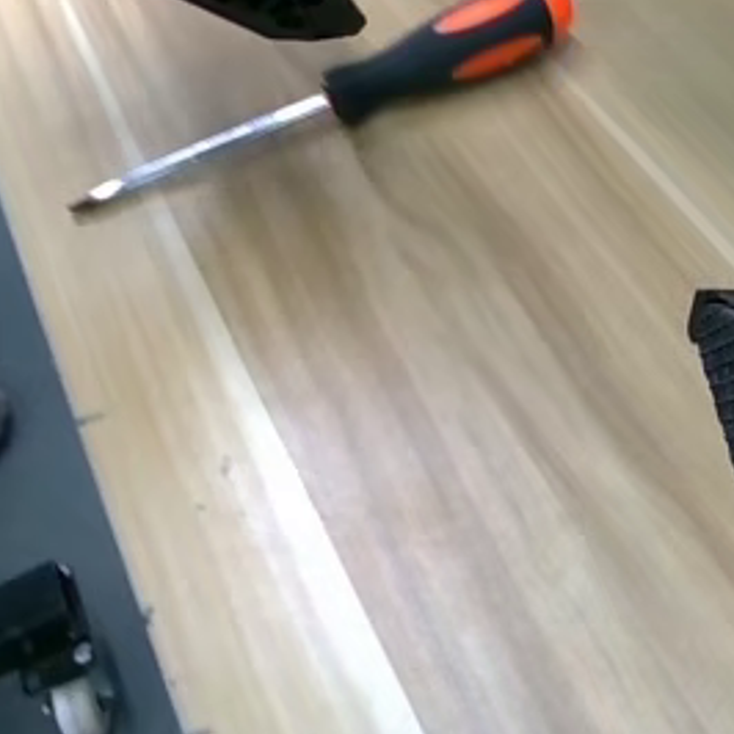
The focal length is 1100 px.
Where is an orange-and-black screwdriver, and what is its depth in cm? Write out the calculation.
Pixel: (481, 40)
Opposite edges: (79, 199), (571, 2)
Apparent span = √((571 - 79)² + (199 - 2)²) = 530 px
Actual span ≈ 17.5 cm
Depth = focal length × actual span / apparent span = 1100 × 17.5 / 530 = 36.3 cm
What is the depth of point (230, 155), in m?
0.371
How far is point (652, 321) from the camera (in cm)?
29.9
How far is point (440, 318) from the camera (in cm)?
31.6
